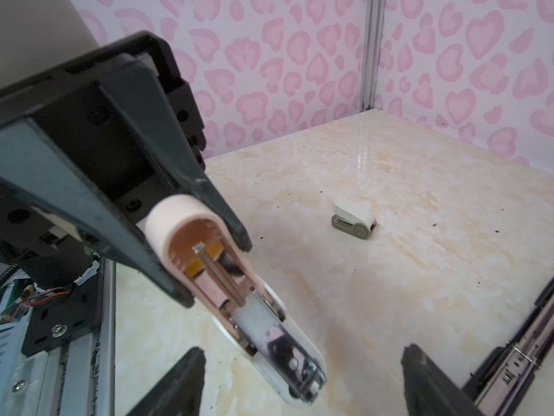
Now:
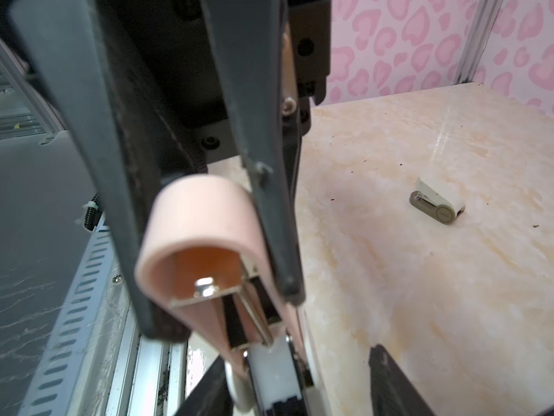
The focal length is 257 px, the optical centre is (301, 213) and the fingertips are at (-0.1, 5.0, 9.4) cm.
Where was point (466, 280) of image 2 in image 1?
[387, 287]
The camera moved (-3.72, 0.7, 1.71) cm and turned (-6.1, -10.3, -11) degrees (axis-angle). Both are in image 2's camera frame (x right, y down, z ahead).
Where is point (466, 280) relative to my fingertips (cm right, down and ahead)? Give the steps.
Same point in image 1: (387, 287)
Lens distortion: small
Corrected for the turn = (387, 287) rotated by (6.1, 10.3, 11) degrees = (424, 283)
Parallax in x = 424 - 466 = -42 px
Pixels from centre = 424 - 301 = 123 px
Depth = (focal length * move right - pixels from centre * move ahead) / parallax = (257 * (-3.72) - 123 * 1.71) / (-42) = (-956.04 - 210.33) / (-42) = -1166.37 / (-42) = 27.8 cm
Right of the camera ≈ 17.9 cm
Down from the camera ≈ 6.9 cm
From the fingertips = (right, down, depth) - fingertips = (17.9, 6.9, 27.8) - (-0.1, 5.0, 9.4) = (18.0, 1.9, 18.4) cm
Is that point where the fingertips would close? no
